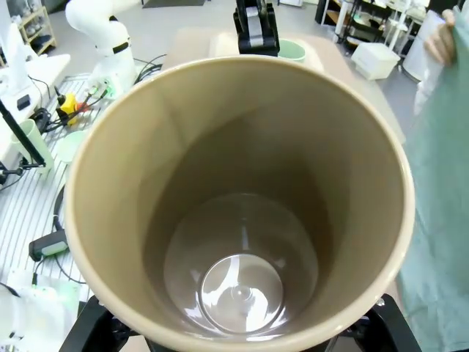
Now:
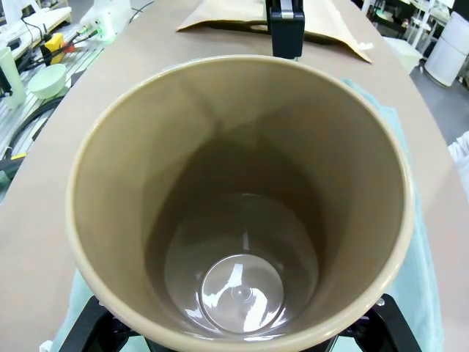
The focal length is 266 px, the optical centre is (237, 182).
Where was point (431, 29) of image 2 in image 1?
[408, 29]
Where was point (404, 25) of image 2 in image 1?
[381, 28]
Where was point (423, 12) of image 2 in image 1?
[399, 12]
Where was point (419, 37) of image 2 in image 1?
[396, 37]
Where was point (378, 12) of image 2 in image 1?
[355, 17]
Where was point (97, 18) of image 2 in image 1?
[105, 78]
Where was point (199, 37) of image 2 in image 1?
hidden
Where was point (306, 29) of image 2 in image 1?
hidden
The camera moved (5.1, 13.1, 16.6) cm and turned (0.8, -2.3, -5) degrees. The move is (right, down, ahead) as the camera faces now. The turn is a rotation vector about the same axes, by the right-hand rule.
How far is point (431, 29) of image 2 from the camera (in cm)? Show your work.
Match in image 1: (408, 29)
Lens distortion: too large to triangulate
Estimated depth ≈ 200.2 cm
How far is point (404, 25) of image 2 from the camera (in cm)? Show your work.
Match in image 1: (381, 28)
Lens distortion: too large to triangulate
Estimated depth ≈ 196.3 cm
